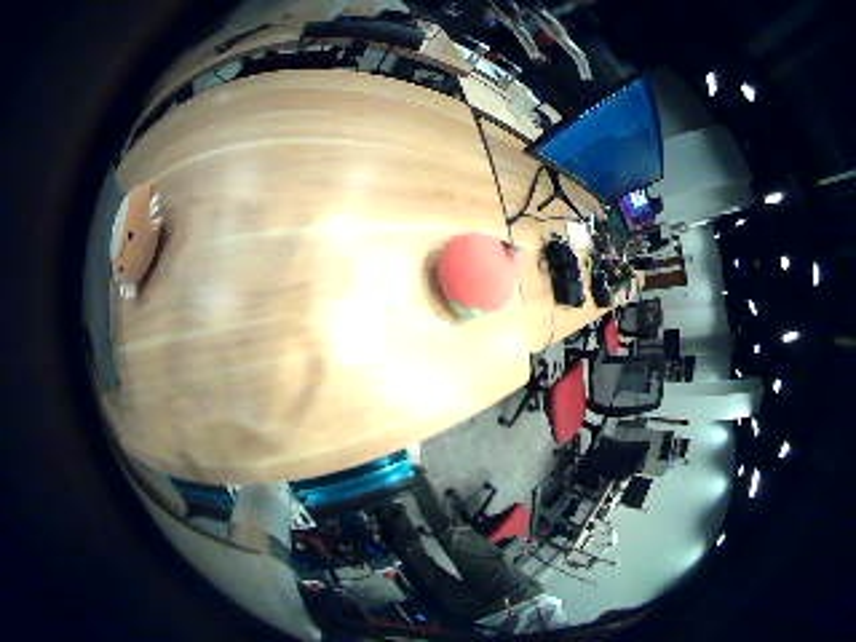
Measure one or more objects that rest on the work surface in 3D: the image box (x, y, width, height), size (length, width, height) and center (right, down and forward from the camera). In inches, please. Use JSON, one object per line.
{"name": "red ball", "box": [436, 233, 83, 83], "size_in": [3.9, 3.7, 3.7], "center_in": [2.2, -2.4, 10.8]}

